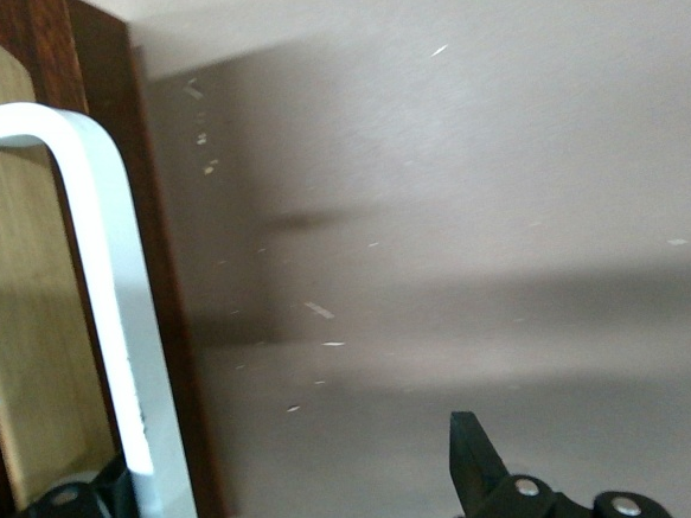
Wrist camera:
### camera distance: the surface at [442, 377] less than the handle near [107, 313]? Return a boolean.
False

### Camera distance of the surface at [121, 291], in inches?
4.4 in.

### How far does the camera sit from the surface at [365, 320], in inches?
10.2 in.

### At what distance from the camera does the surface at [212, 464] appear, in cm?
29.8 cm.

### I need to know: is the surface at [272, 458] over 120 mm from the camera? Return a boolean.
True

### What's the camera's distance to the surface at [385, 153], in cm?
24.0 cm.

